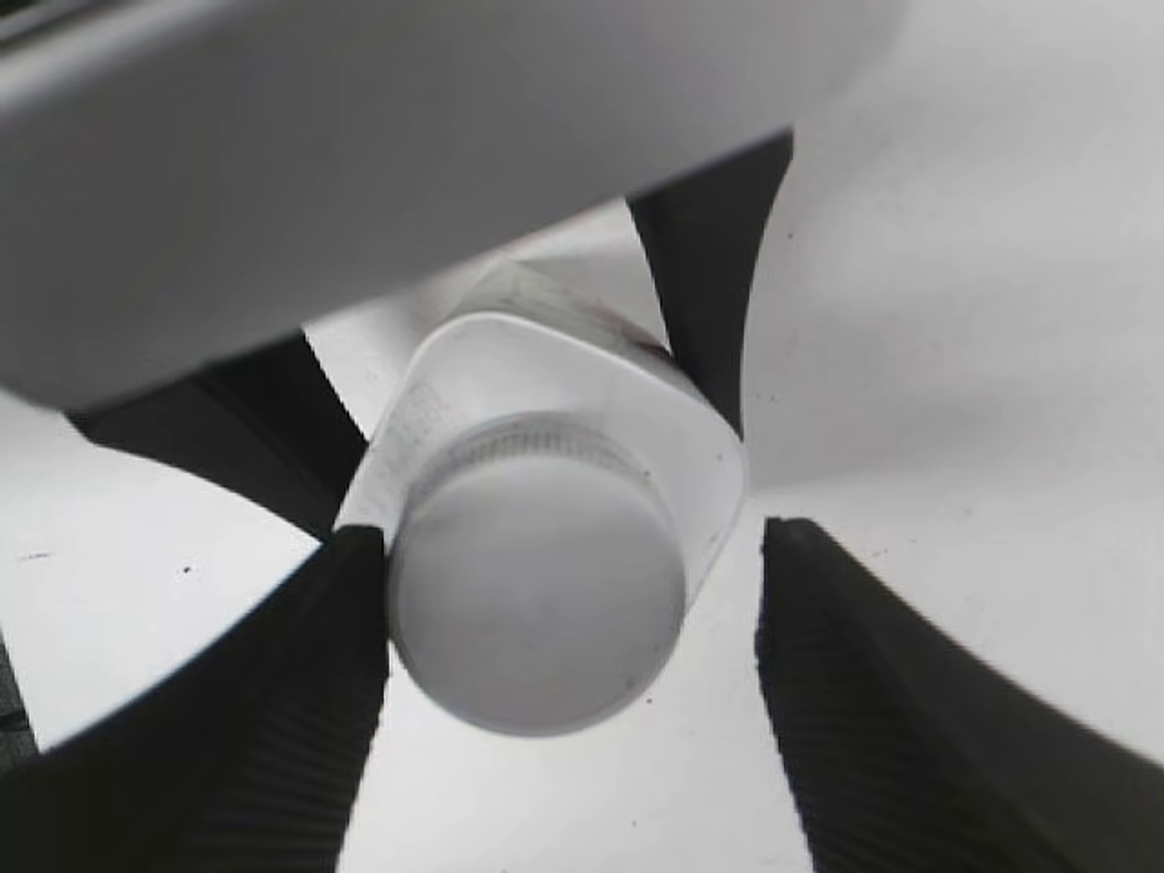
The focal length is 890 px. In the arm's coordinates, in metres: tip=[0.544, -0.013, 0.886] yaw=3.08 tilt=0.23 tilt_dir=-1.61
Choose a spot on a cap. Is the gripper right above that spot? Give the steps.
Cap: pixel (537, 573)
Where the gripper would land: (577, 590)
Gap right in the picture: about -0.005 m
Gap up in the picture: about 0.005 m
Picture right, in the arm's axes = (cos(yaw), sin(yaw)) = (cos(3.08), sin(3.08)) = (-0.998, 0.062)
Picture up, in the arm's axes = (-sin(yaw), cos(yaw)) = (-0.062, -0.998)
Move = gap right * picture right + gap up * picture up = -0.005 * (-0.998, 0.062) + 0.005 * (-0.062, -0.998) = (0.005, -0.005) m
New position = tip + move = (0.544, -0.013) + (0.005, -0.005) = (0.549, -0.018) m
Distance to move = sqrt(0.005^2 + (-0.005)^2) = 0.007 m
Lined up (within 0.02 m)? 0.007 < 0.02, so yes
